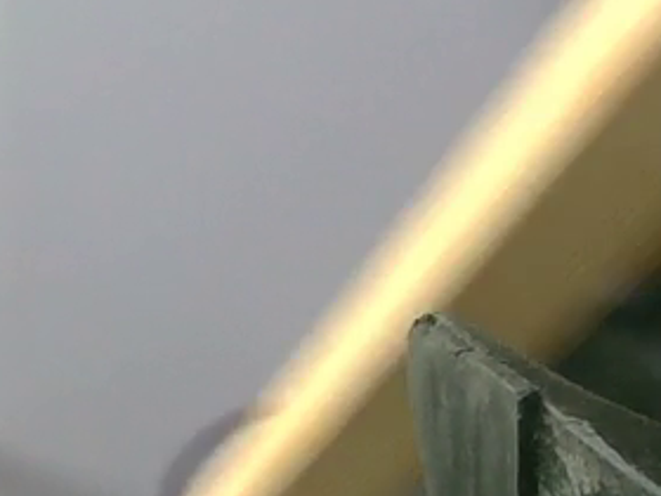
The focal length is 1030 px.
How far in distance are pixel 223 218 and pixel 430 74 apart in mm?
202

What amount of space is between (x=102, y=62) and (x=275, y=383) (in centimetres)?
30.7

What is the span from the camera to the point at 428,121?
0.833m

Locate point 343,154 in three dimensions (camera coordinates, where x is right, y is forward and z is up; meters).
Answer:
(0.007, 0.841, 0.075)

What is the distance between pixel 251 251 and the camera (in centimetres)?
85.4

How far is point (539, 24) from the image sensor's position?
81.9 cm

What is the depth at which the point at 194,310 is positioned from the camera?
2.831ft

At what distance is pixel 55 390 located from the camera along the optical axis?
88.1cm

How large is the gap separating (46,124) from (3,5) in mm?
111

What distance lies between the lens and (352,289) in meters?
0.848

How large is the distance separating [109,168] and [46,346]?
0.548 feet

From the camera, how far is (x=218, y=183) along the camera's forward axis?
2.797ft

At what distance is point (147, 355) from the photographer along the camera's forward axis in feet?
2.855

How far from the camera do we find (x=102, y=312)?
0.871 metres

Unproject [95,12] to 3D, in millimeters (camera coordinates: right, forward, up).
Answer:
(-200, 851, 200)

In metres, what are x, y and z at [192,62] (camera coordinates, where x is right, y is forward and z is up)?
(-0.116, 0.846, 0.154)

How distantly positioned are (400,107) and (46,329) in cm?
35.6

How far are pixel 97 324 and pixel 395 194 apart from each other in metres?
0.275
